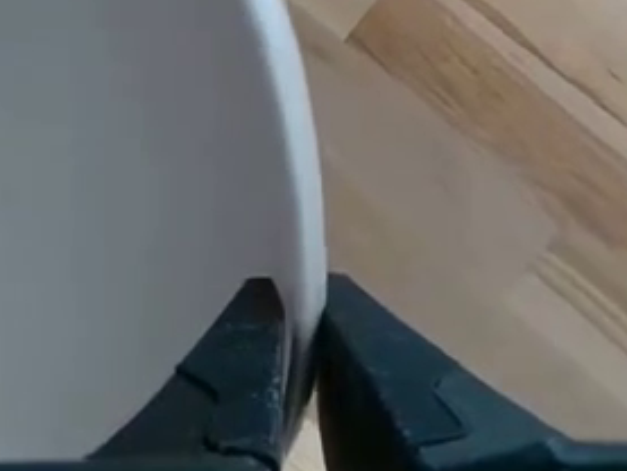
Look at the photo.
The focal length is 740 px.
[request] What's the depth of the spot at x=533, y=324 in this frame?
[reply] 32 cm
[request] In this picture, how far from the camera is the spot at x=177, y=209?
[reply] 12 cm
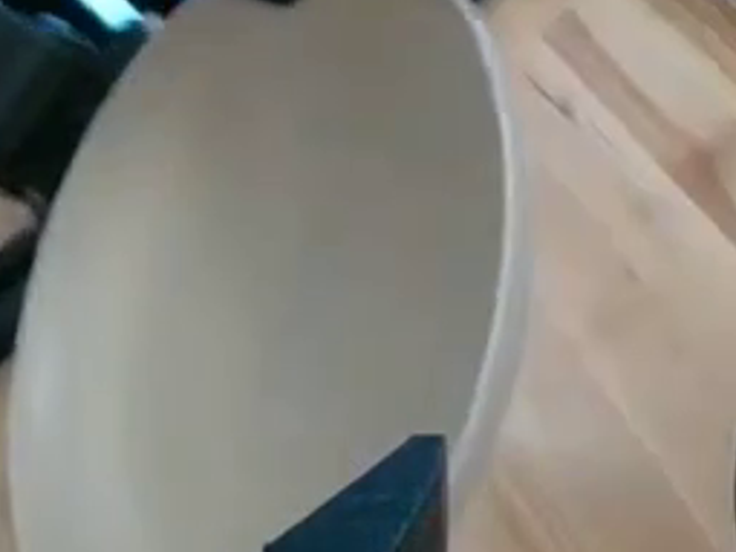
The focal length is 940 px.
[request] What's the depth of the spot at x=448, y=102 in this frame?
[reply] 22 cm
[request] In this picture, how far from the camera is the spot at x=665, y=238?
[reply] 44 cm
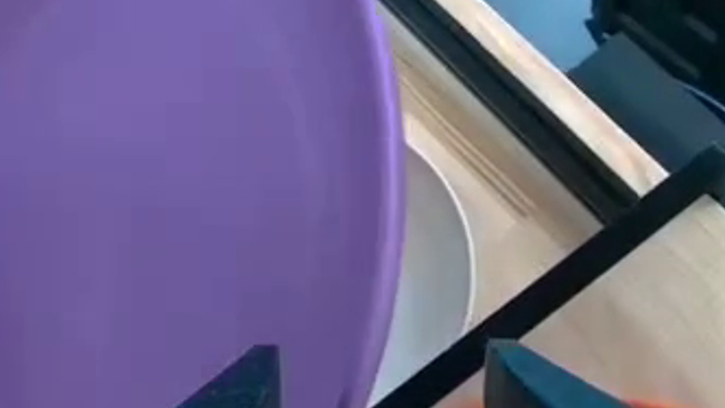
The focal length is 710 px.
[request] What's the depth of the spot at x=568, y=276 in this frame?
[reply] 23 cm
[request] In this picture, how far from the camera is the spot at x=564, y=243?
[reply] 40 cm
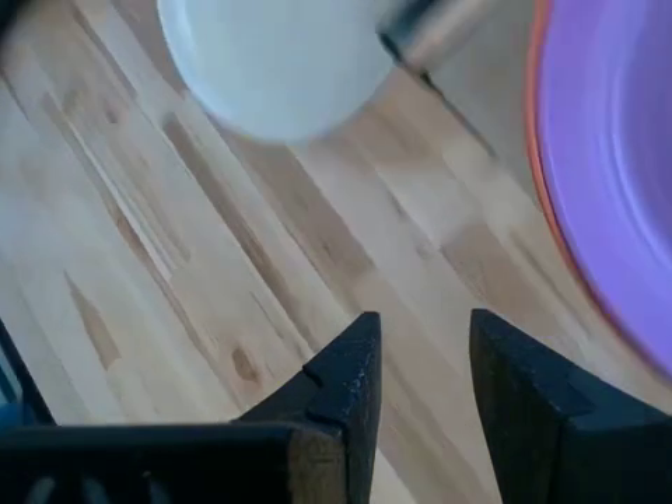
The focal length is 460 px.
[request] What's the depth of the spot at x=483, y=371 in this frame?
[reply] 9 cm
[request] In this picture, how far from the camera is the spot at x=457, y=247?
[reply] 31 cm
